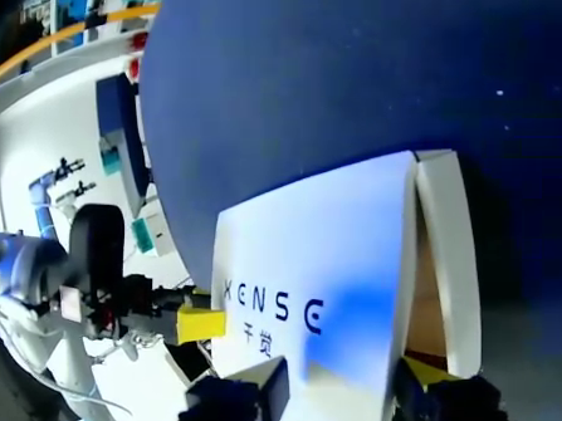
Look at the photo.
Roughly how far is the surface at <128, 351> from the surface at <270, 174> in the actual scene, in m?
1.650 m

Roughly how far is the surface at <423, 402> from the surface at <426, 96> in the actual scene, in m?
0.132 m

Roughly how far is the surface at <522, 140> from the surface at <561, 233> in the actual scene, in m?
0.046 m

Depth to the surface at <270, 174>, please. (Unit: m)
0.230 m

